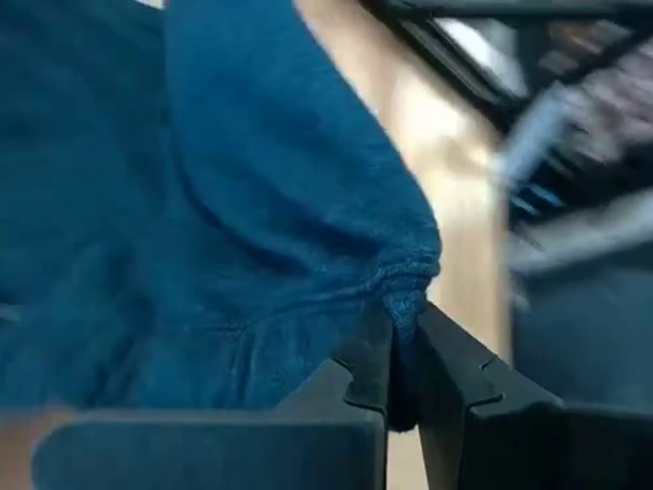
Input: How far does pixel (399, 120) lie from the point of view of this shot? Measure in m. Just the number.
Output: 0.474
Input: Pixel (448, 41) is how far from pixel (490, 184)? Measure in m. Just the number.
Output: 0.188
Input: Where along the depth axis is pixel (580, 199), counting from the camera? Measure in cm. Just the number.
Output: 68.1
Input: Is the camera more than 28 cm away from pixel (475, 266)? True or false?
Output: True.
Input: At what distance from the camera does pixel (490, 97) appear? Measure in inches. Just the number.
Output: 23.2
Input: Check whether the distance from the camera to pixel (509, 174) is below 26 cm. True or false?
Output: False.
